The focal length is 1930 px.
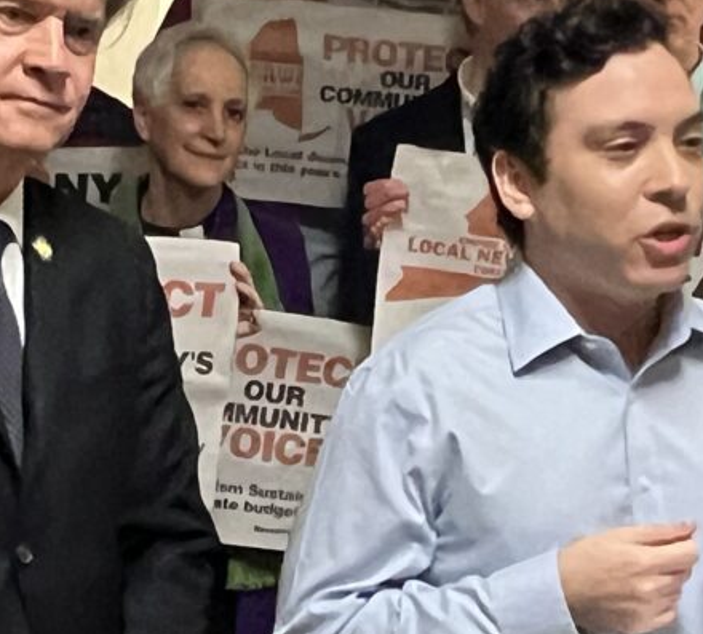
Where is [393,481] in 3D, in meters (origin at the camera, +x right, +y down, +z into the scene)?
(0.04, 0.16, 1.90)

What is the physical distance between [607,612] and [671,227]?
41 cm

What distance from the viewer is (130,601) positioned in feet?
6.83

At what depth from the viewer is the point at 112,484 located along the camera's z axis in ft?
6.64

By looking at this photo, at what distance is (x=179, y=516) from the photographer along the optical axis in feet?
6.96

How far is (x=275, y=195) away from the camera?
3.32 meters

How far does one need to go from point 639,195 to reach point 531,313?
0.54ft

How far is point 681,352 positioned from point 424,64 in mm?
1443

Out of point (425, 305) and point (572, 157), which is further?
point (425, 305)

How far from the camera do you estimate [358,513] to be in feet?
6.21

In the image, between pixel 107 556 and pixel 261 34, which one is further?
pixel 261 34

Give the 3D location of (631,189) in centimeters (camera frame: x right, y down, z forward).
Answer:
(28, -13, 193)

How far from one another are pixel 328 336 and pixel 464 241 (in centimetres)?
28

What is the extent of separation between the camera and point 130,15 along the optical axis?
3259 millimetres

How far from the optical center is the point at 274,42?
10.9ft

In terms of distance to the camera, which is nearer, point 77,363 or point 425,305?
point 77,363

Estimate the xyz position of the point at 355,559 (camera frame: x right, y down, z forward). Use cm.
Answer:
(0, 24, 188)

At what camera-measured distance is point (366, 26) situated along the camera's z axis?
11.0ft

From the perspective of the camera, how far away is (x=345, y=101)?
336 centimetres

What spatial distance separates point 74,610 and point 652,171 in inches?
29.2

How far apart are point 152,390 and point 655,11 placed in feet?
2.24
